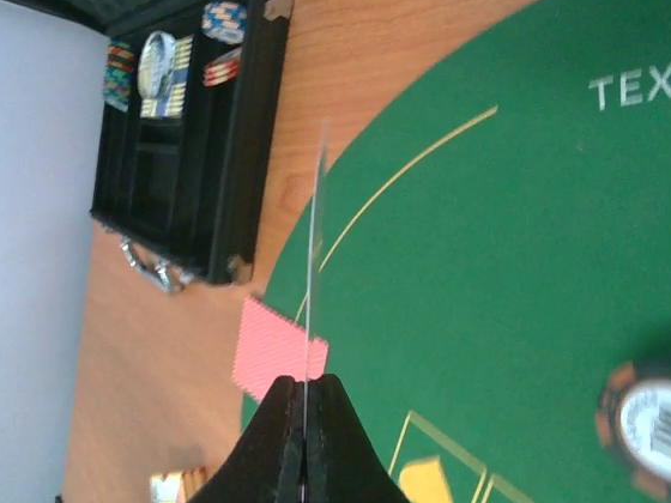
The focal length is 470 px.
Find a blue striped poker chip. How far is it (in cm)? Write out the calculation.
Location: (225, 18)
Edge pixels: (221, 40), (227, 2)
Apparent size = √((227 - 221)² + (40 - 2)²) = 38 px
Physical size ≈ 2.5 cm
Distance from the camera = focal length × physical size / apparent size = 470 × 2.5 / 38 = 30.9 cm
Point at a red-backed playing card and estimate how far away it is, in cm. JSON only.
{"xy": [271, 341], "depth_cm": 31.1}
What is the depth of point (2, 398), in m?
0.651
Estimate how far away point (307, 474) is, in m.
0.070
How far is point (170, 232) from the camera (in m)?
0.385
